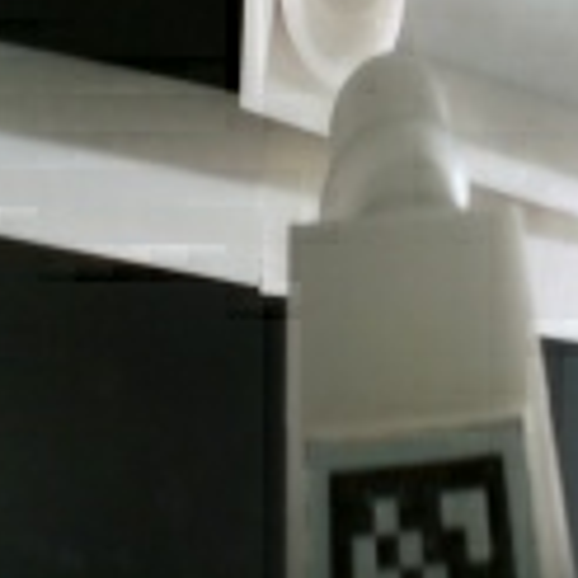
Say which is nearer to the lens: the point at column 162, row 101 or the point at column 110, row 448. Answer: the point at column 162, row 101
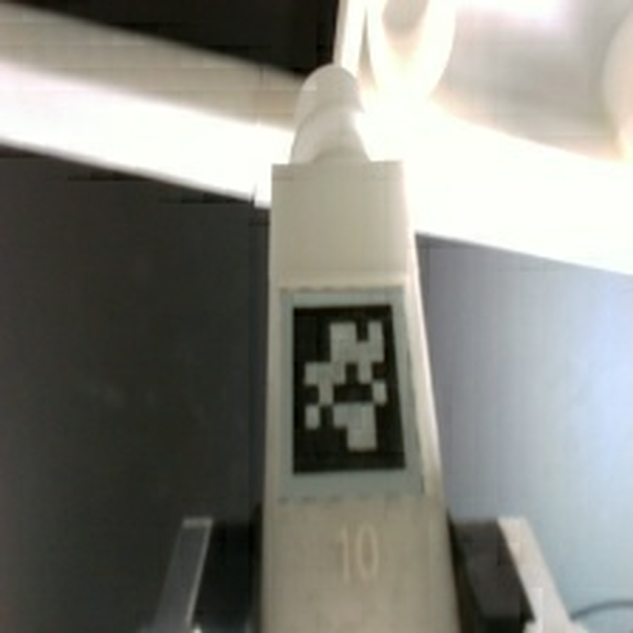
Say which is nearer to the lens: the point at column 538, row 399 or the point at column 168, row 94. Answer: the point at column 168, row 94
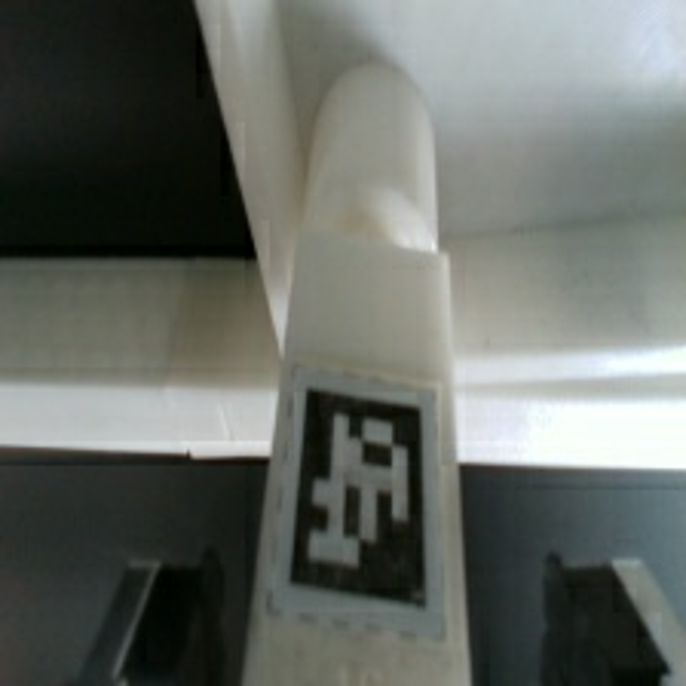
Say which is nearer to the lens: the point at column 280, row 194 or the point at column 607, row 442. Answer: the point at column 280, row 194
